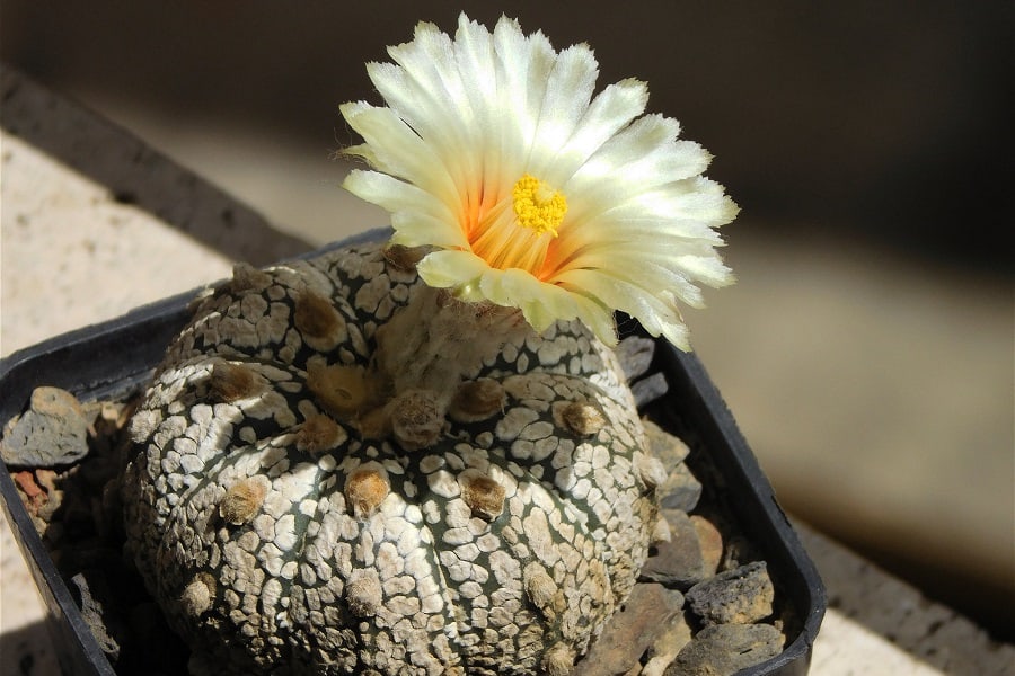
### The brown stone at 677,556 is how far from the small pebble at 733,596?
Just about 1.0 centimetres.

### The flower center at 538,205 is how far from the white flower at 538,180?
Just about 0.6 centimetres.

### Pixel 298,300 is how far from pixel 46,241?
Just about 13.3 centimetres.

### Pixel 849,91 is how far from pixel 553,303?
Just about 15.4 centimetres.

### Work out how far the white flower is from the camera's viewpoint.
About 24.9 centimetres.

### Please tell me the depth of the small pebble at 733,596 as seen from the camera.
Its depth is about 28.7 centimetres.

